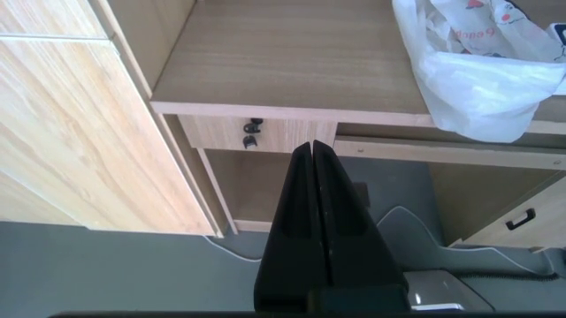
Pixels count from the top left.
> Depth of the spot at column 426, row 179 from the viewer? Answer in millimeters. Use a full sentence.
The camera depth at the spot at column 426, row 179 is 1205 mm.
> Need depth of the spot at column 161, row 206 from the camera. Answer in millimeters. Use a full sentence.
The camera sees the spot at column 161, row 206 at a depth of 828 mm.
> The spot at column 20, row 296 — depth? Answer in millimeters. Use a full sentence.
Looking through the camera, the spot at column 20, row 296 is about 995 mm away.
> Which is closer to the camera if you compare the bag at column 478, row 79 and the spot at column 256, row 189? Use a full sentence.
Of the spot at column 256, row 189 and the bag at column 478, row 79, the one nearer the lens is the bag at column 478, row 79.
> Distance between the bag at column 478, row 79 and the spot at column 36, row 182 please
Answer in millimeters. Use a full sentence.
The segment joining the bag at column 478, row 79 and the spot at column 36, row 182 has a length of 977 mm.
> Give the 3D distance separating the spot at column 16, row 202 and the spot at column 161, row 206. Answer in millimeters. Use a full sentence.
The 3D distance between the spot at column 16, row 202 and the spot at column 161, row 206 comes to 447 mm.
